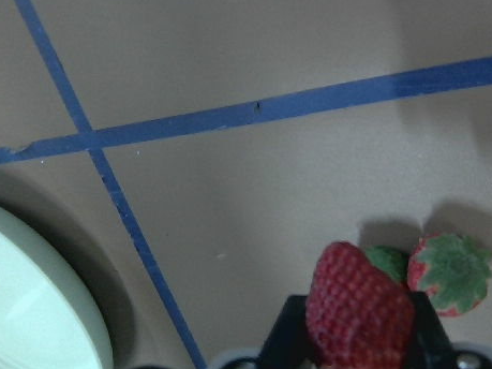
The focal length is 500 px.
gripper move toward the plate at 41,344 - 204 mm left / 101 mm down / 172 mm forward
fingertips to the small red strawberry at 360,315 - 36 mm
